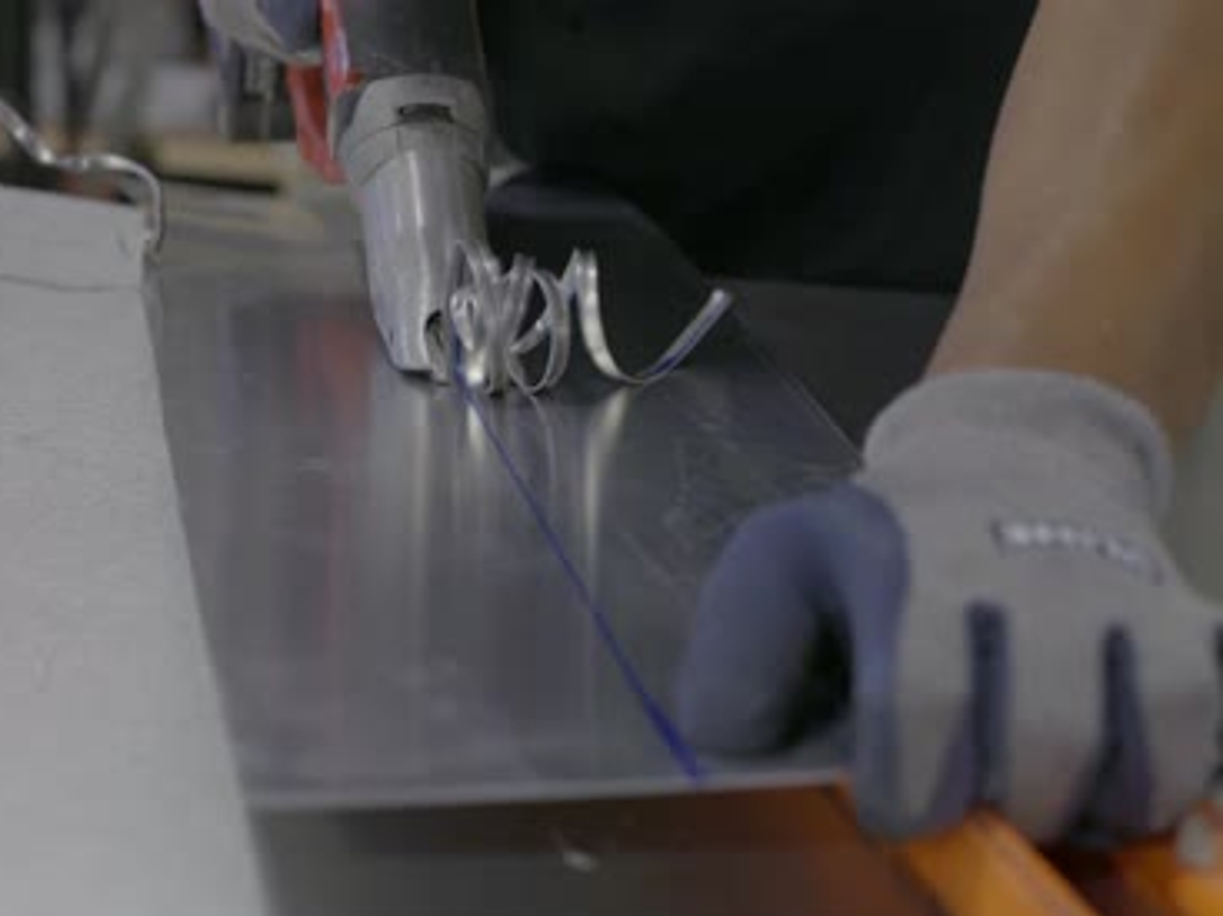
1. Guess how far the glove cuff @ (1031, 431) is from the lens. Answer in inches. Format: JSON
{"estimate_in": 36.4}
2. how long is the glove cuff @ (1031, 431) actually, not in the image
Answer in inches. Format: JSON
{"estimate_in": 3.2}
